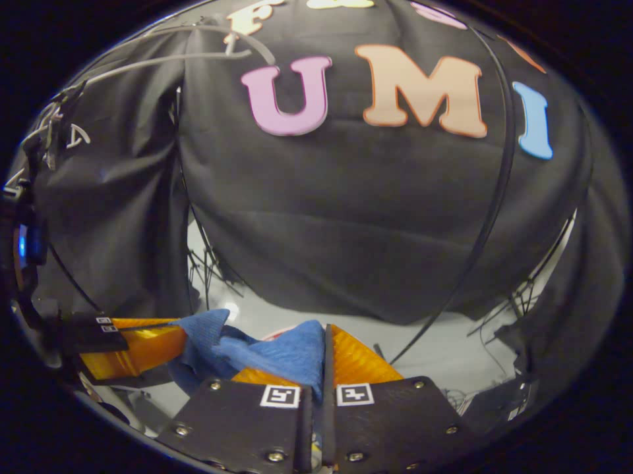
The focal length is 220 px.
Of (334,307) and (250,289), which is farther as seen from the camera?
(250,289)

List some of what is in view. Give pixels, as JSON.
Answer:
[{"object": "black rail", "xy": [508, 151]}]

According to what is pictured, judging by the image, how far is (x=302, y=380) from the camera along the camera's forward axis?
0.069 m

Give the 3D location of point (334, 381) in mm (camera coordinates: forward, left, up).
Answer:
(71, -8, -71)

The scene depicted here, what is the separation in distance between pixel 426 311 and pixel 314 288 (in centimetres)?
52.6

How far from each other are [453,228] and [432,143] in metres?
0.297

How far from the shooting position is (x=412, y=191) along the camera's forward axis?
1.757 ft

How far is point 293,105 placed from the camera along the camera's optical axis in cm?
49.5

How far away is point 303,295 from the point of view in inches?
35.46

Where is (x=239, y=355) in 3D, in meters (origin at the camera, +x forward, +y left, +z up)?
(0.089, 0.041, -0.071)

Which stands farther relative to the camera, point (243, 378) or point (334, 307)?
point (334, 307)

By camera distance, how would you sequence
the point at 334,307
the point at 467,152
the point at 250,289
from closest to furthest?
the point at 467,152 → the point at 334,307 → the point at 250,289

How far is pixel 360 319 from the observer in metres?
0.946

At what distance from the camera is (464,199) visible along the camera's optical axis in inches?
19.48

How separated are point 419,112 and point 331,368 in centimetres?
60.4

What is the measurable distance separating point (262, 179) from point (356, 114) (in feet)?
1.194

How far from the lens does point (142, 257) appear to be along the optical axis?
560 millimetres

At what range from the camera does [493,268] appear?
0.610m
